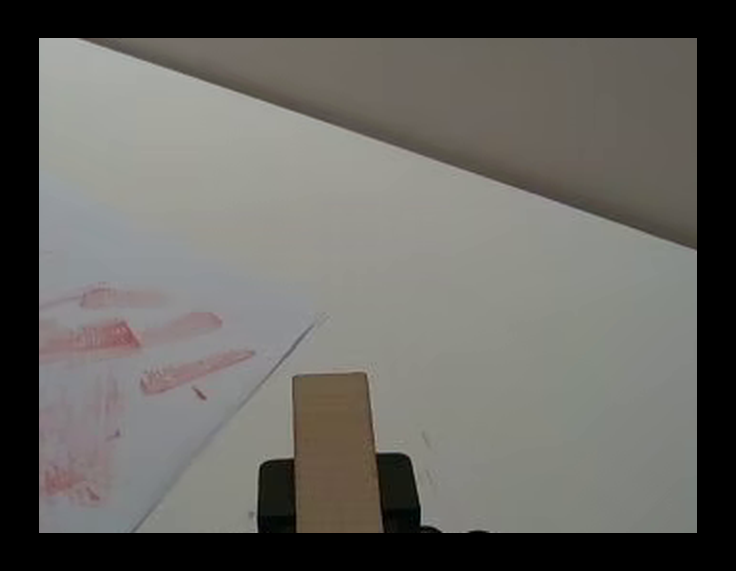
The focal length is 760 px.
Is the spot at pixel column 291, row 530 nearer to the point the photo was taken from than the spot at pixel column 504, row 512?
yes
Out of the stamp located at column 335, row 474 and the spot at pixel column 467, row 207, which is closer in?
the stamp located at column 335, row 474
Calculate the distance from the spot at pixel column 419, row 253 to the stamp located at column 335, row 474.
6.8 in
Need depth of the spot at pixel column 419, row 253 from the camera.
12.5 in
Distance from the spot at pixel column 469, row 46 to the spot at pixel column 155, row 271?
7.3 in
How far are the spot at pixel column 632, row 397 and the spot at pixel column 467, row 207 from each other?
4.6 in
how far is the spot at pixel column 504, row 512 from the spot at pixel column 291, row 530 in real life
3.9 in
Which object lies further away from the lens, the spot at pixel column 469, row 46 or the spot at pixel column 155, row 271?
the spot at pixel column 469, row 46
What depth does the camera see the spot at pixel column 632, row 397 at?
10.7 in
